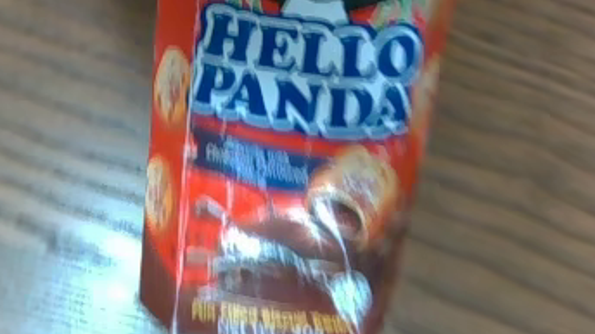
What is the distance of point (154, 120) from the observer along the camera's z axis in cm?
14.6

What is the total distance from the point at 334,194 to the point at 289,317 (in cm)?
3.7

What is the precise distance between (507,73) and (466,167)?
3.2cm

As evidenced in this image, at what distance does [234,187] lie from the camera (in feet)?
0.465

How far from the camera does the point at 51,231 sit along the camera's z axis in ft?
0.598

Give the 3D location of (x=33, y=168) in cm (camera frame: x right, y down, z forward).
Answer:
(-8.7, 0.0, 17.6)

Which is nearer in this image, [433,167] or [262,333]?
[262,333]

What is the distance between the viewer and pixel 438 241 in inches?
7.91

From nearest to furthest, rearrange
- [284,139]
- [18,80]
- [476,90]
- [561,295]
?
1. [284,139]
2. [18,80]
3. [476,90]
4. [561,295]

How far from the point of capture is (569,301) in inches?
8.39

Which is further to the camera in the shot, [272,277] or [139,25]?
[139,25]

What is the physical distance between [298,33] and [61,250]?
4.43 inches

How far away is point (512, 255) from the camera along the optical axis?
206 millimetres

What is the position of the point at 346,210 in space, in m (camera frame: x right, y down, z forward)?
(0.012, 0.011, 0.146)

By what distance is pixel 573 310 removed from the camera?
214mm

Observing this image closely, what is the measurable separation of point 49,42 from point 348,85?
96 millimetres

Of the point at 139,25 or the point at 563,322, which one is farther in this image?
the point at 563,322

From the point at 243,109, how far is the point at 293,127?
0.013 metres

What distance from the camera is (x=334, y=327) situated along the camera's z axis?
155 mm

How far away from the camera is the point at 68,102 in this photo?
17.3 cm

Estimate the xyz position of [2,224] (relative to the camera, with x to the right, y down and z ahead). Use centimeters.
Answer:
(-10.1, 1.9, 18.0)

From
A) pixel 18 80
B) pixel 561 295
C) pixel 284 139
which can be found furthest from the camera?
pixel 561 295

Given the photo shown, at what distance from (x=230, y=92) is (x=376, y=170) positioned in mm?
41
